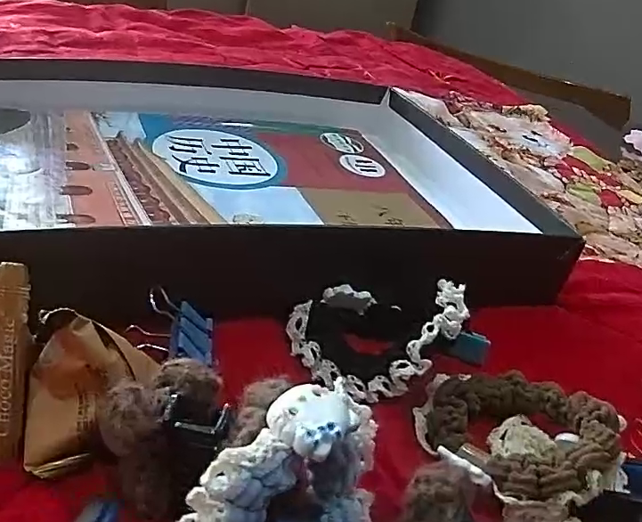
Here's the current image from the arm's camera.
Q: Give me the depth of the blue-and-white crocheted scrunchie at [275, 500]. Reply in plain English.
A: I'd estimate 14 cm.
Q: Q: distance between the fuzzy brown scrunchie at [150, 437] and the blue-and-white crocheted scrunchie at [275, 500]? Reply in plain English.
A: Roughly 4 cm.
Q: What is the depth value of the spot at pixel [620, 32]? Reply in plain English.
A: The depth is 120 cm.
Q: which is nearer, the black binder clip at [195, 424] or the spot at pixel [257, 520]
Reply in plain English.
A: The spot at pixel [257, 520] is closer.
